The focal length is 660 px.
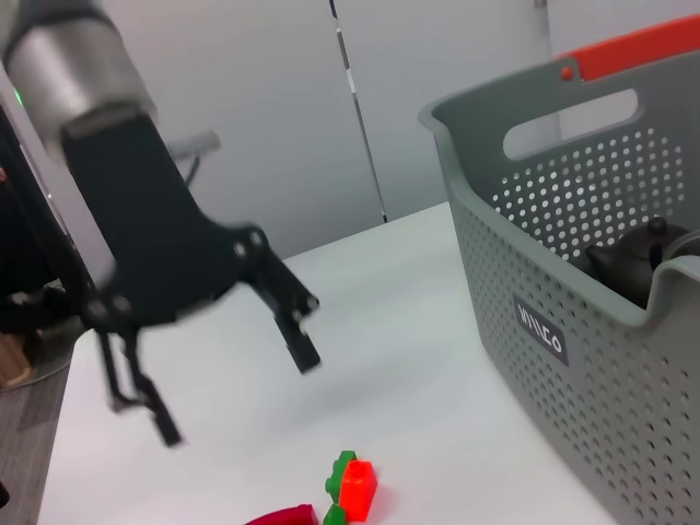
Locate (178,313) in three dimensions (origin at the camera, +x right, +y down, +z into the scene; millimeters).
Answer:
(-98, 26, 365)

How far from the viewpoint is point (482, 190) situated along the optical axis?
0.505 m

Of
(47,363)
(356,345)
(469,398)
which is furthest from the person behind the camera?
(47,363)

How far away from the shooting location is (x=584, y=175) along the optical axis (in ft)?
1.721

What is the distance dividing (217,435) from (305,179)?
435mm

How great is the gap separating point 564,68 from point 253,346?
35.9 cm

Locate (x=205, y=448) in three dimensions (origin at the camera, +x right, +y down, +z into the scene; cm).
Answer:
(-11.6, 14.0, 50.9)

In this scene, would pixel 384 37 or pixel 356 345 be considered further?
pixel 384 37

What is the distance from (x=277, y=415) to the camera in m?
0.523

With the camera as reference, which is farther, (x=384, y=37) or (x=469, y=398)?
(x=384, y=37)

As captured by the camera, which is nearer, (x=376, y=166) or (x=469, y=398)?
(x=469, y=398)

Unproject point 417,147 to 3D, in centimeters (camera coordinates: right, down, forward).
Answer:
(8.0, -15.7, 87.3)

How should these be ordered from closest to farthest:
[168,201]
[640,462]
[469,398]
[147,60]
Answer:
[640,462] → [168,201] → [469,398] → [147,60]

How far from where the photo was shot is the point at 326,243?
0.919 meters

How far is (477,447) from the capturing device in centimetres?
43.7

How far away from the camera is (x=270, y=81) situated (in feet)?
2.673

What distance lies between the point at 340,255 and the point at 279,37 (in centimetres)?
27.4

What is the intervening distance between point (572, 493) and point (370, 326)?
9.93 inches

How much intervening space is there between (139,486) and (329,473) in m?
0.149

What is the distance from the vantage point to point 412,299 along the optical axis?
0.622 metres

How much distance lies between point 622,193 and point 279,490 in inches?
13.78

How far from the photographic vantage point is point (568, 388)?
0.346 meters

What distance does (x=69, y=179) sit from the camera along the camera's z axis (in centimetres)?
84.3
